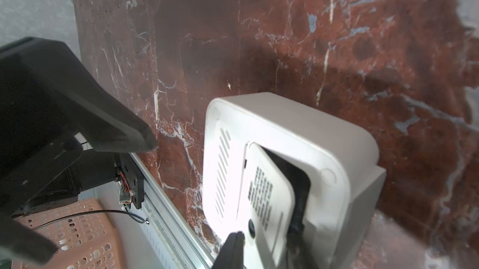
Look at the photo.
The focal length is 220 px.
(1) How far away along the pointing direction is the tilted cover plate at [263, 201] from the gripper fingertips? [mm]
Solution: 8
